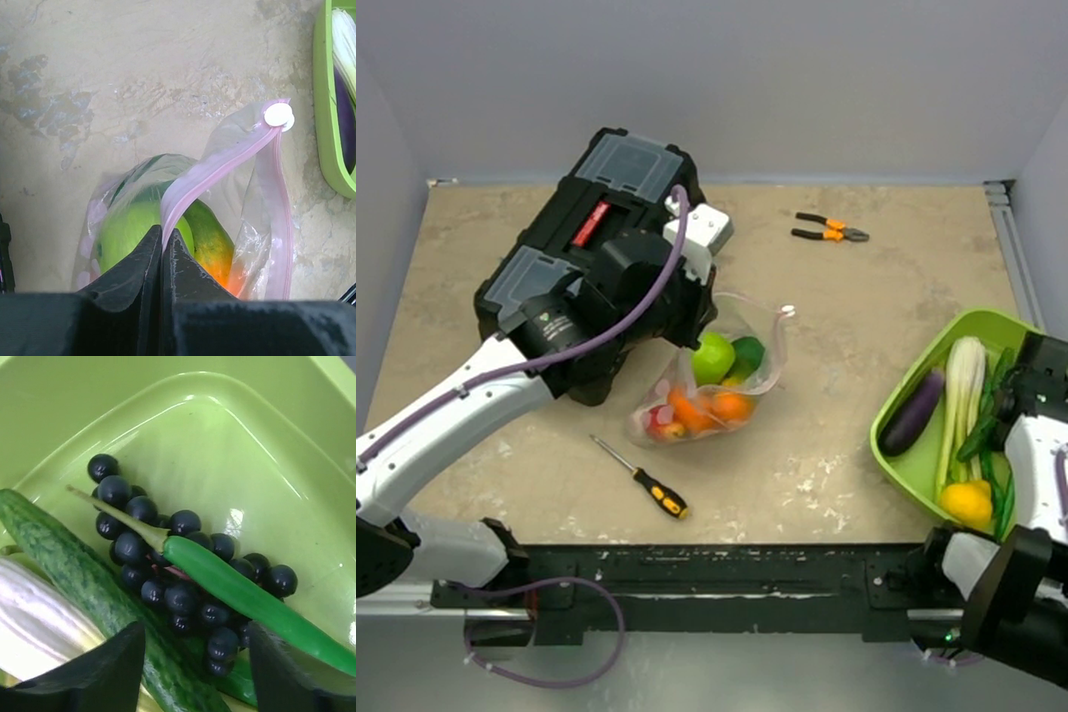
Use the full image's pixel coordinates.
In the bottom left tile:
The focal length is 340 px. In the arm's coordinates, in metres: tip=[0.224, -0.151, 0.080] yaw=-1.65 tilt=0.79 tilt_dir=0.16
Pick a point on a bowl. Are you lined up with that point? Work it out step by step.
Bowl: at (347, 488)
Where the gripper would land if lowered straight down: (208, 617)
Offset right in the image ~ 0.071 m
Offset up in the image ~ 0.066 m
Image right, in the arm's axes = (cos(yaw), sin(yaw)) = (cos(-1.65), sin(-1.65)) = (-0.079, -0.997)
Image up, in the arm's axes = (-sin(yaw), cos(yaw)) = (0.997, -0.079)
Move = offset right * image right + offset up * image up = 0.071 * (-0.079, -0.997) + 0.066 * (0.997, -0.079) = (0.060, -0.076) m
New position = tip + move = (0.224, -0.151) + (0.060, -0.076) = (0.284, -0.227) m
Distance to move = sqrt(0.060**2 + (-0.076)**2) = 0.097 m
Lined up (within 0.02 m)? 0.097 >= 0.02, so no
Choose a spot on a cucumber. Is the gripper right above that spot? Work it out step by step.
Cucumber: at (76, 565)
Where the gripper would land if lowered straight down: (208, 617)
Offset right in the image ~ -0.069 m
Offset up in the image ~ 0.027 m
Image right, in the arm's axes = (cos(yaw), sin(yaw)) = (cos(-1.65), sin(-1.65)) = (-0.079, -0.997)
Image up, in the arm's axes = (-sin(yaw), cos(yaw)) = (0.997, -0.079)
Move = offset right * image right + offset up * image up = -0.069 * (-0.079, -0.997) + 0.027 * (0.997, -0.079) = (0.032, 0.067) m
New position = tip + move = (0.224, -0.151) + (0.032, 0.067) = (0.256, -0.084) m
Distance to move = sqrt(0.032**2 + 0.067**2) = 0.074 m
Lined up (within 0.02 m)? 0.074 >= 0.02, so no
